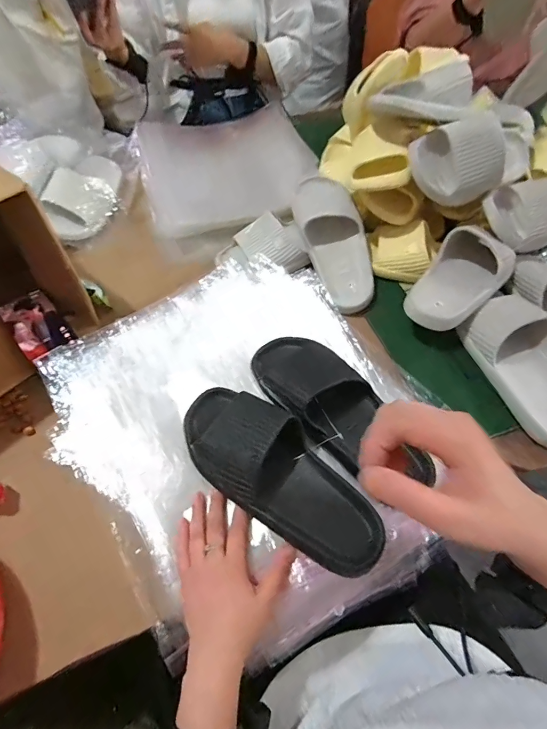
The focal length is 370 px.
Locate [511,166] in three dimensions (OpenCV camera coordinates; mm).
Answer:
(432, -360, 680)

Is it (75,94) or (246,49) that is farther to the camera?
(75,94)

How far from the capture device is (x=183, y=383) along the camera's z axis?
0.52m

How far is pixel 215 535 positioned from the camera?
16.23 inches

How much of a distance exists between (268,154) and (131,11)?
537 millimetres

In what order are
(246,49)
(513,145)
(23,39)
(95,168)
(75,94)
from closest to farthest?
(513,145) → (95,168) → (246,49) → (23,39) → (75,94)

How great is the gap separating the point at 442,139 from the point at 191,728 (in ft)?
2.47

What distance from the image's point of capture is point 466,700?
29.7 cm

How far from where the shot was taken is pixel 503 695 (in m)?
0.28

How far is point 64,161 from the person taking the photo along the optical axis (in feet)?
2.48

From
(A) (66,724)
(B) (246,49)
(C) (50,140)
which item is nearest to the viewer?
(A) (66,724)

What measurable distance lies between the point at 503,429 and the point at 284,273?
1.285ft

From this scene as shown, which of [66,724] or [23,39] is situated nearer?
[66,724]

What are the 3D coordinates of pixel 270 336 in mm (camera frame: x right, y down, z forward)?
(-4, -41, 553)

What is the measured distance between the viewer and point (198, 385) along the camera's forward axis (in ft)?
1.70

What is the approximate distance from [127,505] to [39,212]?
14.53 inches

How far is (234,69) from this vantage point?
1026 millimetres

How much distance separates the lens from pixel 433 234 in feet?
2.31

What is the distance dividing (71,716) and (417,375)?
0.65 meters

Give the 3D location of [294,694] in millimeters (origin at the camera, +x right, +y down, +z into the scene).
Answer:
(28, 436, 494)

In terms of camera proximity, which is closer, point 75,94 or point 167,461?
point 167,461

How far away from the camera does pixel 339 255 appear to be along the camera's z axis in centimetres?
62.2

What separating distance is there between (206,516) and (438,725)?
26.9 cm
